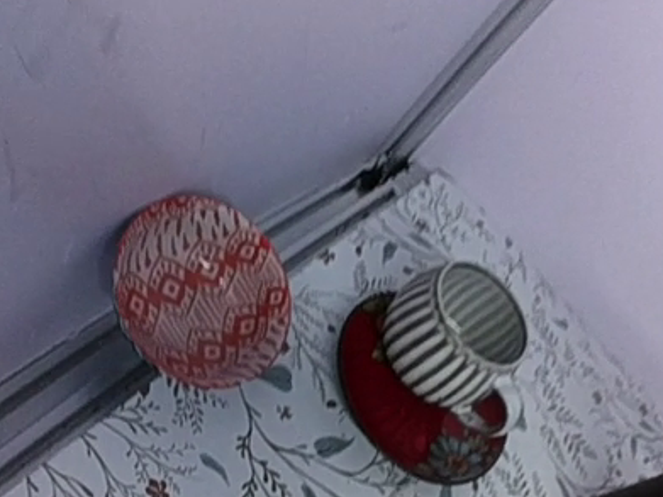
Q: distance between the striped grey cup at (451, 335) and the red saucer at (416, 423) in mm?
Answer:
83 millimeters
Q: distance between the red patterned ball at (200, 289) and pixel (85, 224) in mm?
Answer:
85 millimeters
Q: distance between pixel (602, 212) and pixel (519, 56) in mm?
Answer:
184 millimeters
Q: distance between pixel (646, 418) and pixel (492, 102) in mm?
Answer:
400 millimeters
Q: distance between pixel (267, 189) and pixel (144, 482) in mm?
Answer:
251 millimeters
i need the depth for pixel (267, 189)
[mm]
Answer:
464 millimeters
Estimate the camera's range to the striped grey cup at (451, 335). [mm]
Answer:
365 millimeters
Could you estimate how far pixel (492, 102) is from the camera in mm?
Answer:
582 millimeters
